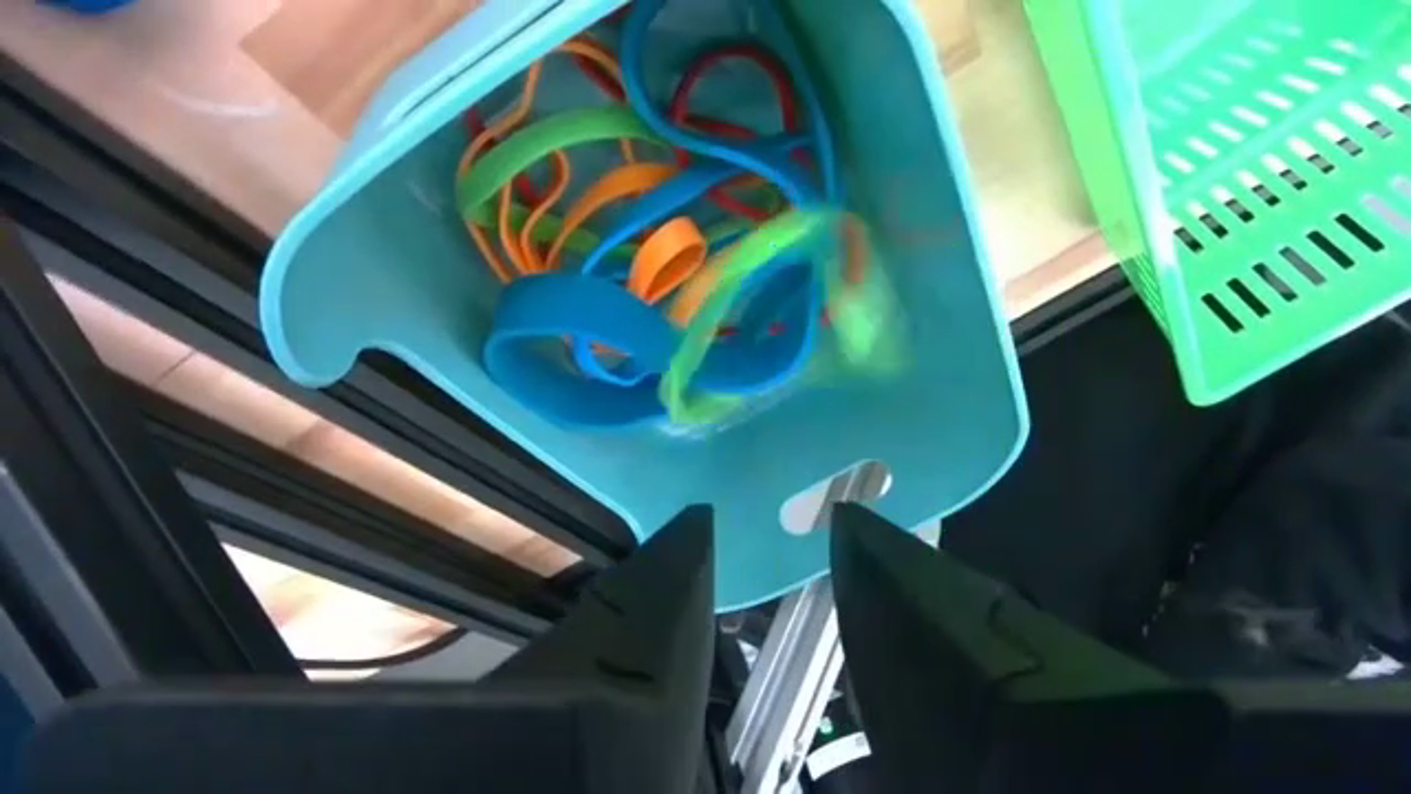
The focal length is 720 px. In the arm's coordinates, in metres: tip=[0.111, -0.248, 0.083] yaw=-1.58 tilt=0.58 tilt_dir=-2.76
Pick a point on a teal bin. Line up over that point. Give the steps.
Teal bin: at (380, 283)
Going straight down, the gripper lands at: (684, 261)
Offset right in the image ≈ -0.058 m
Offset up in the image ≈ 0.009 m, after correcting for the viewing angle (in raw pixels, the point is below the landing spot)
Image right, in the arm's axes = (cos(yaw), sin(yaw)) = (cos(-1.58), sin(-1.58)) = (-0.009, -1.000)
Image up, in the arm's axes = (-sin(yaw), cos(yaw)) = (1.000, -0.009)
Move = offset right × image right + offset up × image up = -0.058 × (-0.009, -1.000) + 0.009 × (1.000, -0.009) = (0.010, 0.058) m
Target = tip + move = (0.111, -0.248) + (0.010, 0.058) = (0.121, -0.190) m
Distance to move = √(0.010² + 0.058²) = 0.059 m
Lined up to begin with (within 0.02 m)? 0.059 ≥ 0.02, so no
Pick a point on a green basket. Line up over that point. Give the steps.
Green basket: at (1231, 98)
Going straight down, the gripper lands at: (684, 261)
Offset right in the image ≈ 0.156 m
Offset up in the image ≈ 0.002 m
Image right, in the arm's axes = (cos(yaw), sin(yaw)) = (cos(-1.58), sin(-1.58)) = (-0.009, -1.000)
Image up, in the arm's axes = (-sin(yaw), cos(yaw)) = (1.000, -0.009)
Move = offset right × image right + offset up × image up = 0.156 × (-0.009, -1.000) + 0.002 × (1.000, -0.009) = (0.001, -0.156) m
Target = tip + move = (0.111, -0.248) + (0.001, -0.156) = (0.112, -0.404) m
Distance to move = √(0.001² + (-0.156)²) = 0.156 m
Lined up to begin with (within 0.02 m)? 0.156 ≥ 0.02, so no
